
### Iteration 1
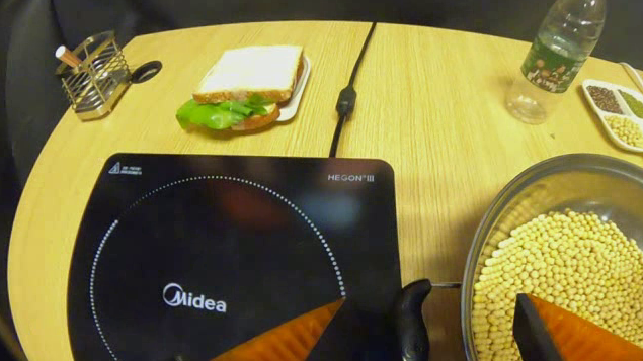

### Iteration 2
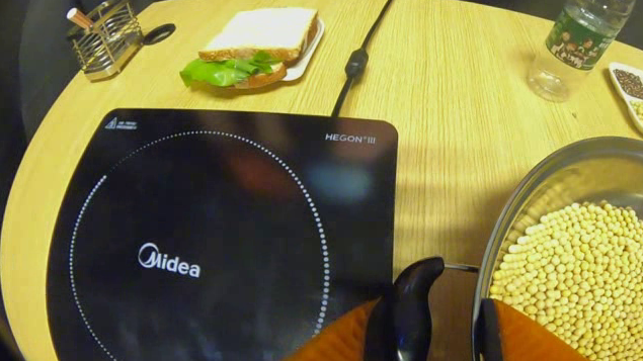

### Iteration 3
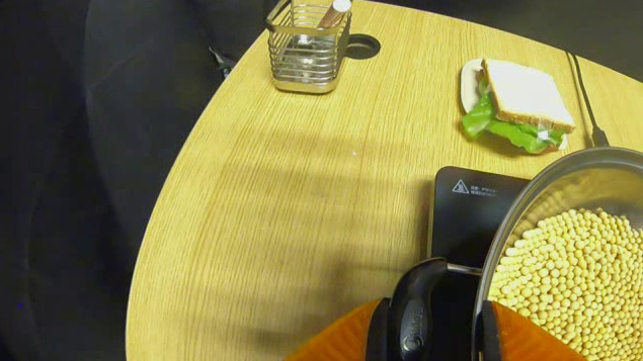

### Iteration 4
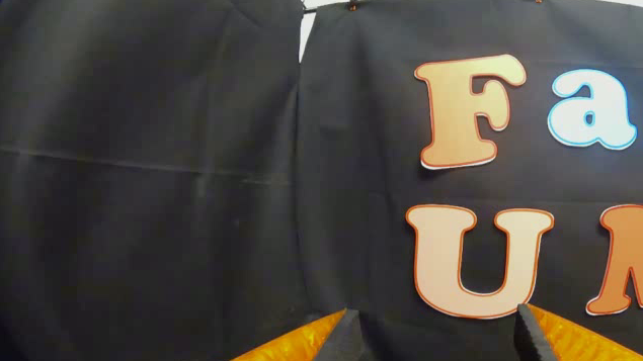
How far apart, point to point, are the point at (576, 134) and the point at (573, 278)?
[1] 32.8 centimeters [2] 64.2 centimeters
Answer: 1
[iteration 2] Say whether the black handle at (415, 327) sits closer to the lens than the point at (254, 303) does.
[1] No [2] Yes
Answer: 2
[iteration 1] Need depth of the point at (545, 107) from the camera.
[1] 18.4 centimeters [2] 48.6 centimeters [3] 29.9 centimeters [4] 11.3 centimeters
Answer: 3
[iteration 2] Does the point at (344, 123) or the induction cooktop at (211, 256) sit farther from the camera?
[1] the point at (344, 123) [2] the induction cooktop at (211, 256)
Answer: 1
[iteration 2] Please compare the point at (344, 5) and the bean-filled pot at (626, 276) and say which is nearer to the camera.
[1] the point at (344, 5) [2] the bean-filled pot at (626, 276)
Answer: 2
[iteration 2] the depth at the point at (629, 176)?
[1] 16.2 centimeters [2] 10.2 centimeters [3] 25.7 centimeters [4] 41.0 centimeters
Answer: 1
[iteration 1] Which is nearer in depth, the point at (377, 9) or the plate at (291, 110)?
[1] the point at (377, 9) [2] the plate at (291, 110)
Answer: 2
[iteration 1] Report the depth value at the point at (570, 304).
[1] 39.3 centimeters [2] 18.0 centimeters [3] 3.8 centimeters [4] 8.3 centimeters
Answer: 2
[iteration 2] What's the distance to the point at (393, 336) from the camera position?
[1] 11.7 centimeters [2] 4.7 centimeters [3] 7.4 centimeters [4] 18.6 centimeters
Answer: 1
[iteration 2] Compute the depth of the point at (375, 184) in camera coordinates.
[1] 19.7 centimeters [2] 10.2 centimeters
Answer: 1
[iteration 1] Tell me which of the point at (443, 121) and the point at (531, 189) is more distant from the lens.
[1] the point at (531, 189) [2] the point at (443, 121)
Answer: 2
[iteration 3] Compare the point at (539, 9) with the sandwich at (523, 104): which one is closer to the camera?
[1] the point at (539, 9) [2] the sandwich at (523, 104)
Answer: 2
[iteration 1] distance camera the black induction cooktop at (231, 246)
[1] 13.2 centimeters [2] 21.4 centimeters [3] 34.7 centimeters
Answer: 2
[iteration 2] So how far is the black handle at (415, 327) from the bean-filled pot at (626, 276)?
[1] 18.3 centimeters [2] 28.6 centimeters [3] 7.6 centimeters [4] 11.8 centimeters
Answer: 1
